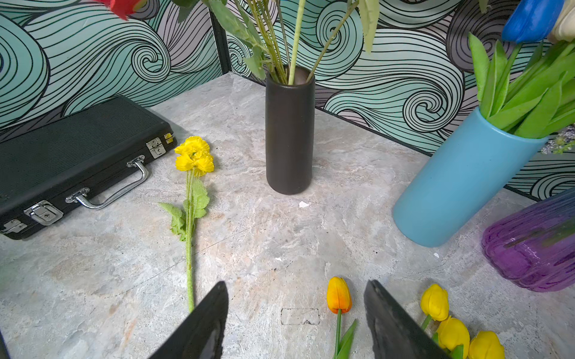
Distance of the black vase at 289,140 from the lens?
Roughly 0.336 m.
Distance of the tabletop at 280,236 from the lens?
Roughly 0.368 m.
Distance of the point at 119,287 from the lens?
Roughly 0.300 m.
